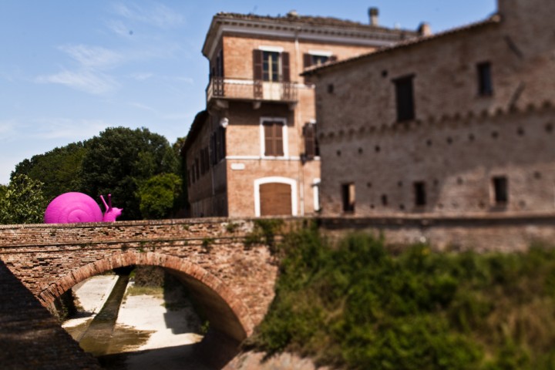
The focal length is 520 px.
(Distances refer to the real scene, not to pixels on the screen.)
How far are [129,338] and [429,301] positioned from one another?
1890cm

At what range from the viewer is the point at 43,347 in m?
14.3

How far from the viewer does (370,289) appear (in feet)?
51.6

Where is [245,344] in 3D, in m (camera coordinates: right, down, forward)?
(-1.19, 5.91, 19.25)

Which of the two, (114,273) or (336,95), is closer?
(336,95)

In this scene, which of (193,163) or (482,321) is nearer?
(482,321)

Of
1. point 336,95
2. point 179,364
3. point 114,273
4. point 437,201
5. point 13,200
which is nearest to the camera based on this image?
point 437,201

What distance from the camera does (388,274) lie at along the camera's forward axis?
1556 centimetres

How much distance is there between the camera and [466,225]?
48.1 feet

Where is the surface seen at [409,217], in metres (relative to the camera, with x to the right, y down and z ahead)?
(4.08, 1.01, 16.02)

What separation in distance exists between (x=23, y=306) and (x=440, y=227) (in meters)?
12.8

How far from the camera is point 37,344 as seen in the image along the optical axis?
1427 centimetres

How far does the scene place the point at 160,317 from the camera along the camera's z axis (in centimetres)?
3158

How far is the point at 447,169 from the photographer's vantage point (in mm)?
15711

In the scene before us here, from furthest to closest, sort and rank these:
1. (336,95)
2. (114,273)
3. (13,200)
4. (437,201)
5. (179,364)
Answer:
1. (114,273)
2. (13,200)
3. (179,364)
4. (336,95)
5. (437,201)

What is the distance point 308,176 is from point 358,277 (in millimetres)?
9772

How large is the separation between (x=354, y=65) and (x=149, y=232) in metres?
9.33

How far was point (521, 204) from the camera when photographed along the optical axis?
1409cm

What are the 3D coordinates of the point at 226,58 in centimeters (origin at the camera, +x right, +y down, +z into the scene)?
(-239, -591, 2417)

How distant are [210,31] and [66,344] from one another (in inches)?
646

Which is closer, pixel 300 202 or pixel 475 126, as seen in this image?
pixel 475 126

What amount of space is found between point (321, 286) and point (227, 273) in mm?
3819

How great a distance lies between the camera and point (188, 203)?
4462 centimetres
